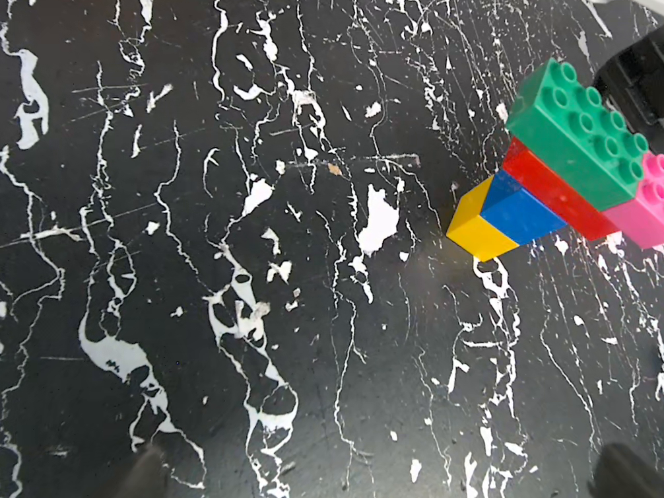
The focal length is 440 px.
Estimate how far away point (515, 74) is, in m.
0.367
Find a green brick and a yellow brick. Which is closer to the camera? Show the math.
Green brick: at (564, 124), depth ≈ 18.8 cm
Yellow brick: at (471, 232), depth ≈ 27.5 cm
Comparison: 18.8 < 27.5
Closer: green brick
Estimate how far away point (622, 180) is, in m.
0.195
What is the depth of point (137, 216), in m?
0.221
